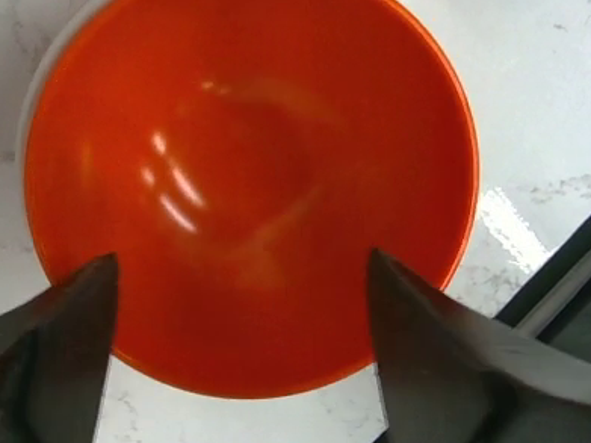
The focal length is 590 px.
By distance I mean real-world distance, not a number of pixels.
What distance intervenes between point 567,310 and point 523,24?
13.8 centimetres

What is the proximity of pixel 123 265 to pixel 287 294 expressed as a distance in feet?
0.166

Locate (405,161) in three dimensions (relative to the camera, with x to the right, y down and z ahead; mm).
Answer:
(32, -18, 174)

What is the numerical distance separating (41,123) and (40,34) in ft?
0.219

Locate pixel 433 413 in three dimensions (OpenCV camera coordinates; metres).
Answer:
(0.022, 0.031, 0.099)

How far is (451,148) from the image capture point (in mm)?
163

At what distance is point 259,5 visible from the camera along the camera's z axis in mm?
156

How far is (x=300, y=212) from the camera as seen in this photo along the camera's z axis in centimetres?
19.3

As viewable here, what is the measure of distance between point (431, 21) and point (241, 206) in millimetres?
104

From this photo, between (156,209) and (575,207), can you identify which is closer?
(156,209)

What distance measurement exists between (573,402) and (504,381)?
0.052 feet

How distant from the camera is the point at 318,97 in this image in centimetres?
18.0

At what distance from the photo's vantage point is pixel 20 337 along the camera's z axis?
89 mm

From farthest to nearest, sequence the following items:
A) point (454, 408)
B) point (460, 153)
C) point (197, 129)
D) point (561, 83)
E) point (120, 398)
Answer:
point (561, 83) → point (120, 398) → point (197, 129) → point (460, 153) → point (454, 408)

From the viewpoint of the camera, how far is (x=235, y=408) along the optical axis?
248 millimetres

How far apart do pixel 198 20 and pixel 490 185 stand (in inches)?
5.97

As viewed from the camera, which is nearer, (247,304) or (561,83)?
(247,304)

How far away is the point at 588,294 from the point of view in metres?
0.293

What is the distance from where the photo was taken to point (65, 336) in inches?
4.10

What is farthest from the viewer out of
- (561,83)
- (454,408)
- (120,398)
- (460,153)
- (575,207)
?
(575,207)

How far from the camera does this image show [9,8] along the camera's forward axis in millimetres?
176

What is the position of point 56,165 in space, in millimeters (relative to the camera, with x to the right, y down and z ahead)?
(-59, -14, 142)

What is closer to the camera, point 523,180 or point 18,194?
point 18,194
